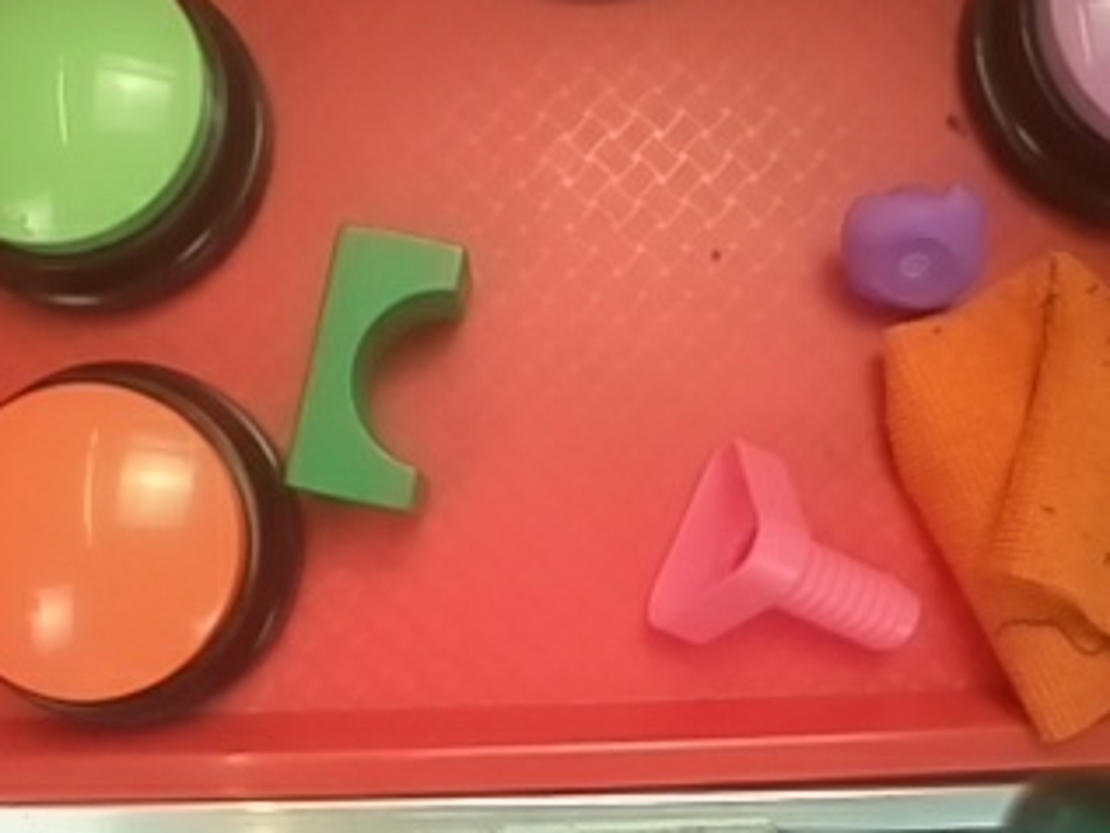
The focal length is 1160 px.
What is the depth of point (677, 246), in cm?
28.7
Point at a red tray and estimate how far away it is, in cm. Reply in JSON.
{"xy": [544, 691], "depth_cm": 28.4}
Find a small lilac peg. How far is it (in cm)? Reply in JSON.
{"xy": [915, 239], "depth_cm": 25.8}
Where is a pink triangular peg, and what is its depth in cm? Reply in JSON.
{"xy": [768, 561], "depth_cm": 24.3}
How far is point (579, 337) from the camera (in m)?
0.285
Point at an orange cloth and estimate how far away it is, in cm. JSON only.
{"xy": [1097, 488], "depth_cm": 25.4}
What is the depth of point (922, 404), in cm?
26.9
